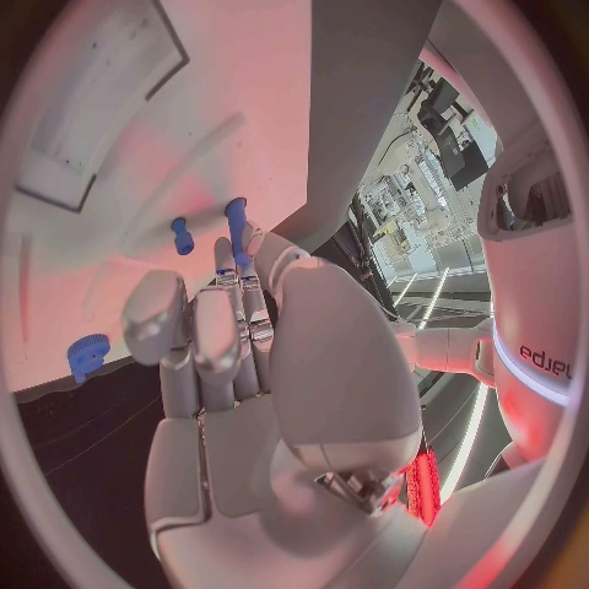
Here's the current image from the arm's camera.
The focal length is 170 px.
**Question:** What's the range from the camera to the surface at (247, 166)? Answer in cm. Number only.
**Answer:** 11.2

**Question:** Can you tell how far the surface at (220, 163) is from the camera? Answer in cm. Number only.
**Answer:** 9.4

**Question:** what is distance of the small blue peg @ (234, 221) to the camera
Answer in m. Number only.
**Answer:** 0.126

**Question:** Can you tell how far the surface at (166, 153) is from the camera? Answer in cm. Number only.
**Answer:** 6.3

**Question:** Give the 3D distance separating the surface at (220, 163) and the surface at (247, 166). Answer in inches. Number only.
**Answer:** 1.0

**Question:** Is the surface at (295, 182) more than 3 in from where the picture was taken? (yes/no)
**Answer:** yes

